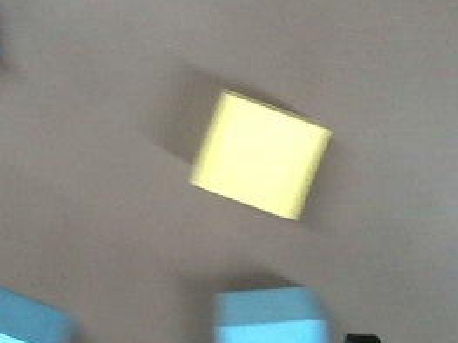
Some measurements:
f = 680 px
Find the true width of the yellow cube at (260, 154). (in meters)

0.069 m

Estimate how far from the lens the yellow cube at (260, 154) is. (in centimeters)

41.0 cm

